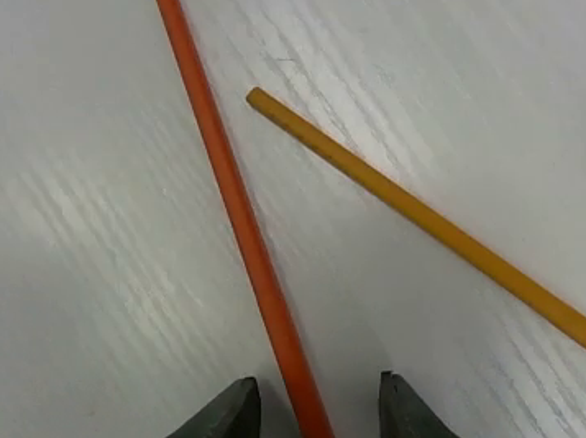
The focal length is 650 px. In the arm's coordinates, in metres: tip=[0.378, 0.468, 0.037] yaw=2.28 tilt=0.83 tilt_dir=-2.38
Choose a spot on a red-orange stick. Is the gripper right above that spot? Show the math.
Red-orange stick: pixel (232, 202)
Where the gripper would land: (319, 387)
Gap right in the picture ≈ -0.019 m
Gap up in the picture ≈ 0.043 m
Picture right, in the arm's axes = (cos(yaw), sin(yaw)) = (cos(2.28), sin(2.28)) = (-0.651, 0.759)
Picture up, in the arm's axes = (-sin(yaw), cos(yaw)) = (-0.759, -0.651)
Move = gap right * picture right + gap up * picture up = -0.019 * (-0.651, 0.759) + 0.043 * (-0.759, -0.651) = (-0.020, -0.042) m
New position = tip + move = (0.378, 0.468) + (-0.020, -0.042) = (0.358, 0.426) m
Distance to move = sqrt((-0.020)^2 + (-0.042)^2) = 0.047 m
Lined up (within 0.02 m)? 0.047 >= 0.02, so no
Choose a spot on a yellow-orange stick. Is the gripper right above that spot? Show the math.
Yellow-orange stick: pixel (519, 284)
Where the gripper would land: (319, 387)
Gap right in the picture ≈ 0.045 m
Gap up in the picture ≈ 0.023 m
Picture right, in the arm's axes = (cos(yaw), sin(yaw)) = (cos(2.28), sin(2.28)) = (-0.651, 0.759)
Picture up, in the arm's axes = (-sin(yaw), cos(yaw)) = (-0.759, -0.651)
Move = gap right * picture right + gap up * picture up = 0.045 * (-0.651, 0.759) + 0.023 * (-0.759, -0.651) = (-0.047, 0.019) m
New position = tip + move = (0.378, 0.468) + (-0.047, 0.019) = (0.331, 0.487) m
Distance to move = sqrt((-0.047)^2 + 0.019^2) = 0.051 m
Lined up (within 0.02 m)? 0.051 >= 0.02, so no
